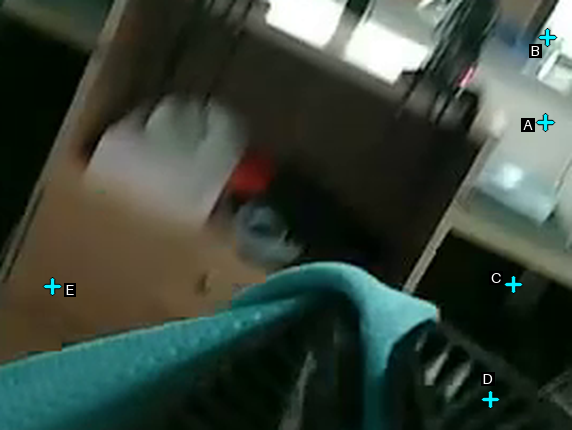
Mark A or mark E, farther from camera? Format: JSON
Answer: {"estimate": "mark A"}
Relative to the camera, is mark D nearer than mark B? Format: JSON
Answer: {"estimate": true}
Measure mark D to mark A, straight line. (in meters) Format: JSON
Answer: {"estimate_m": 2.43}
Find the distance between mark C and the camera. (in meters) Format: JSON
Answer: {"estimate_m": 2.13}
